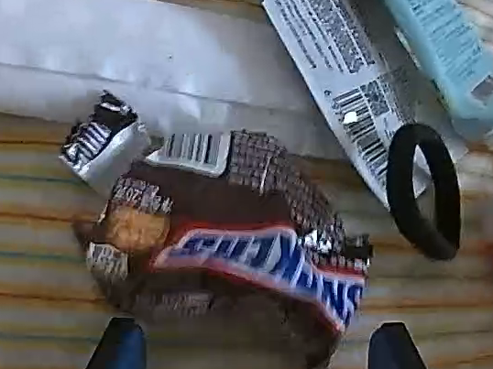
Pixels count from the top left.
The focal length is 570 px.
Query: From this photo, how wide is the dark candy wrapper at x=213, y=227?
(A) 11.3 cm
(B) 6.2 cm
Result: (B)
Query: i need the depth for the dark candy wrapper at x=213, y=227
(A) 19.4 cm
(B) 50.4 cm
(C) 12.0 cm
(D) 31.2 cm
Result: (C)
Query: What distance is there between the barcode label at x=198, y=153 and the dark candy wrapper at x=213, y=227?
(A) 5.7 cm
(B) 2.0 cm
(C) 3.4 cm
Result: (B)
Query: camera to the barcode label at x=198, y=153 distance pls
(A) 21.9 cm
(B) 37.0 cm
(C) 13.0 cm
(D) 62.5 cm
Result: (C)
